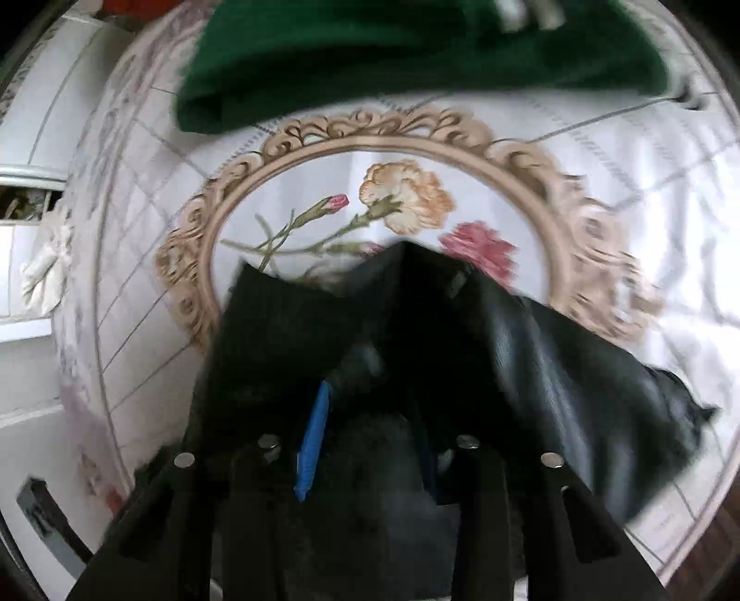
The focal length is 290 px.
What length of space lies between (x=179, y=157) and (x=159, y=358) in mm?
228

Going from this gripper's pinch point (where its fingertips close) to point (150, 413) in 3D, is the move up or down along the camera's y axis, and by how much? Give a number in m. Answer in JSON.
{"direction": "down", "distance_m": 0.098}

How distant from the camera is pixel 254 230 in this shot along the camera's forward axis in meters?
0.20

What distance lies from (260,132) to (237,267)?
4.72 inches

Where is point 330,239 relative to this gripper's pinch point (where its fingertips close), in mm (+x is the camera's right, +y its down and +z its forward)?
(-26, -84, 54)

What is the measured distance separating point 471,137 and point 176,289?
286 mm

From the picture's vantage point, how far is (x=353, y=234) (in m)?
0.18

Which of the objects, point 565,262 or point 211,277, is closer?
point 565,262

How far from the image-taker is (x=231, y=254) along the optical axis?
212 mm

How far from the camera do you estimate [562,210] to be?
13.7 cm

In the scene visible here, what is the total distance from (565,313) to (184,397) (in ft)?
1.12

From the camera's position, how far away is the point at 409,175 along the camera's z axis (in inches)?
6.48

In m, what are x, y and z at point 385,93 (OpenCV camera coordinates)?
(0.012, -0.159, 0.164)

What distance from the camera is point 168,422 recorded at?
0.864 feet

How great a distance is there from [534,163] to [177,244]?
0.31 metres

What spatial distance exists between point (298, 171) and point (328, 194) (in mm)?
34

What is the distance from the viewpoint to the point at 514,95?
136 mm

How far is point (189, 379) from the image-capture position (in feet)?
0.79

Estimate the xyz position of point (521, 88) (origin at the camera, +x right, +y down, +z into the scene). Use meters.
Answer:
(0.108, -0.157, 0.133)

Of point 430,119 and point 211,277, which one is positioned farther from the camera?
point 211,277

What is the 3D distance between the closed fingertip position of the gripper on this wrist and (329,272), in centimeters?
8.7

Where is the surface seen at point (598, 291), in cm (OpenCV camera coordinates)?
(14.2, -1.2, 13.4)

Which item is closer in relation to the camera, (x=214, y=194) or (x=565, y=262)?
(x=565, y=262)

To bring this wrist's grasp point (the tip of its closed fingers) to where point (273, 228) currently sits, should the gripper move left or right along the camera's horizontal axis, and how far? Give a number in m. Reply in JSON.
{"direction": "left", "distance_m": 0.071}

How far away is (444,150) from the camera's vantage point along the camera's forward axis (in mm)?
157
